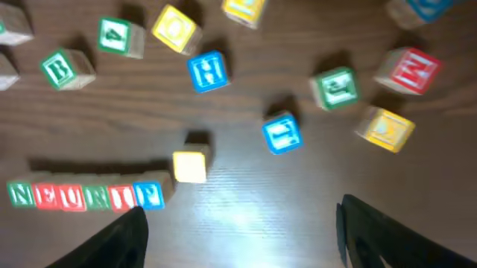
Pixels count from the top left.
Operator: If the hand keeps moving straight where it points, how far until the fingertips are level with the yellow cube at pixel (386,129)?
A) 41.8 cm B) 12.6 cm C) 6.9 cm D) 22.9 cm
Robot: B
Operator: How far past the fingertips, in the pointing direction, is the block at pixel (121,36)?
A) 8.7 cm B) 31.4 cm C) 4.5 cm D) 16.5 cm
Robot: D
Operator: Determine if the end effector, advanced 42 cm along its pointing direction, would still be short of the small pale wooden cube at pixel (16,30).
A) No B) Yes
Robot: A
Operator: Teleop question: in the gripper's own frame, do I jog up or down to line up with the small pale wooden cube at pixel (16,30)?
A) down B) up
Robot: B
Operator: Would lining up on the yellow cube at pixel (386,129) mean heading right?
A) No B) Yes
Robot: B
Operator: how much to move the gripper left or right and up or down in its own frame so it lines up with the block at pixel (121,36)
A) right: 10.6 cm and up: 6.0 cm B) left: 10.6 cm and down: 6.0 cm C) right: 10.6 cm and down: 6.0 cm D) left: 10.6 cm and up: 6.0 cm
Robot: D
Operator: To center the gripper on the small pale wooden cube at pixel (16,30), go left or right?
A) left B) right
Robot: A
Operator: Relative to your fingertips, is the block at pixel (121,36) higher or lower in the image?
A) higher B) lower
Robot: A
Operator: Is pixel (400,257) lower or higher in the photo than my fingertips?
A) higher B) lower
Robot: B
